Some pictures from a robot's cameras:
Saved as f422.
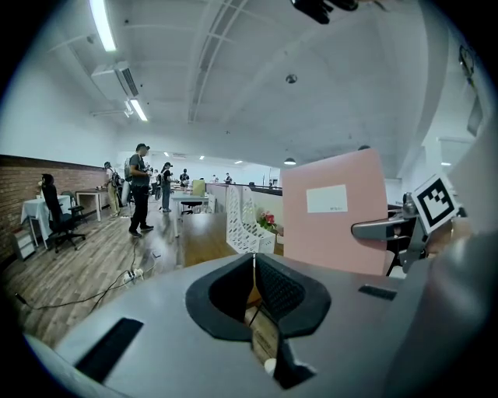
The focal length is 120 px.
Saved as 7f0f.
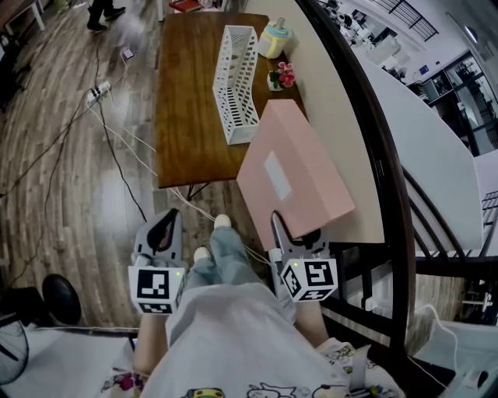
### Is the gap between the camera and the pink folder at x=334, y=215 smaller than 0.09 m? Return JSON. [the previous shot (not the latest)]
{"estimate": false}

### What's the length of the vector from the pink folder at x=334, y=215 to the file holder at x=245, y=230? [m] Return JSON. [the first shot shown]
{"estimate_m": 0.35}

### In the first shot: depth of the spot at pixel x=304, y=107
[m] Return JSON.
{"estimate_m": 2.99}

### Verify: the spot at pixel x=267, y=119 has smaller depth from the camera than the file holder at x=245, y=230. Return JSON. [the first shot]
{"estimate": false}

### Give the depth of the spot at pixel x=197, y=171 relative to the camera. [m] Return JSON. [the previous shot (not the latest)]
{"estimate_m": 5.71}

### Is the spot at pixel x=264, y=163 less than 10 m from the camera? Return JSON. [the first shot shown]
{"estimate": true}

